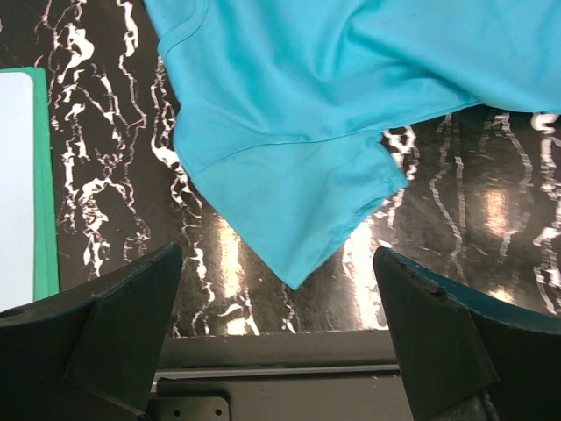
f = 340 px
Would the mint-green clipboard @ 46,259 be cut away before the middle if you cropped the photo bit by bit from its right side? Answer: No.
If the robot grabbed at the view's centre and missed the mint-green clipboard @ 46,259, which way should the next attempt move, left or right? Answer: Left.
